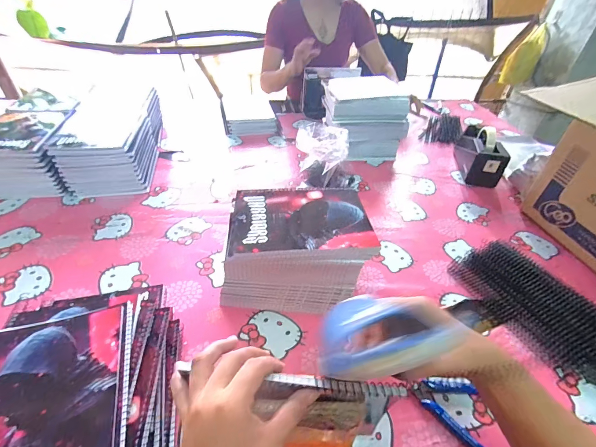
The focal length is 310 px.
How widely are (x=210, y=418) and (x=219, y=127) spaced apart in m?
0.992

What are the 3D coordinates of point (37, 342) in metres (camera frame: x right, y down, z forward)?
(-0.291, 0.133, 0.348)

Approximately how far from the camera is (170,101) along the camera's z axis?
1.733m

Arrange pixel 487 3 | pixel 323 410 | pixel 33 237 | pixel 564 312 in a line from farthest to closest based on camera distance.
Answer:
pixel 487 3
pixel 33 237
pixel 564 312
pixel 323 410

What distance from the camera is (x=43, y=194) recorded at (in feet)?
2.265

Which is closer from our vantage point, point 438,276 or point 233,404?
point 233,404

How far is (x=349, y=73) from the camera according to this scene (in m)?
1.089

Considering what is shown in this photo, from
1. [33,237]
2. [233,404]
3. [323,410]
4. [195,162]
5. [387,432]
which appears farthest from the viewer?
[195,162]

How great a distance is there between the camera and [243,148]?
3.065 feet

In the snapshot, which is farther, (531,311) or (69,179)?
(69,179)

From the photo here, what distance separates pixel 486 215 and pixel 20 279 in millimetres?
940

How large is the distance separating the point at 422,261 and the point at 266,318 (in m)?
0.320

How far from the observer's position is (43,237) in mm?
600

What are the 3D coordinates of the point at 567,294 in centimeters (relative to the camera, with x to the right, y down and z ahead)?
(42.3, 11.1, 48.7)

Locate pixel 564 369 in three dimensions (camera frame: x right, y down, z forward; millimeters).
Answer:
(381, 209, 444)

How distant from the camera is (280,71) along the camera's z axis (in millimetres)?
1277

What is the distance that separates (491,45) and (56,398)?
92.90 inches

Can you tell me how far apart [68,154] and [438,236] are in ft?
2.623

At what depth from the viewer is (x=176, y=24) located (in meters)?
1.508

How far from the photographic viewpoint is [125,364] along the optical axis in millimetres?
343

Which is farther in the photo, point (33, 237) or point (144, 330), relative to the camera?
point (33, 237)

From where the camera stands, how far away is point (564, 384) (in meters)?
0.427

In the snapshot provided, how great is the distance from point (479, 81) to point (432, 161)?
146.1 centimetres
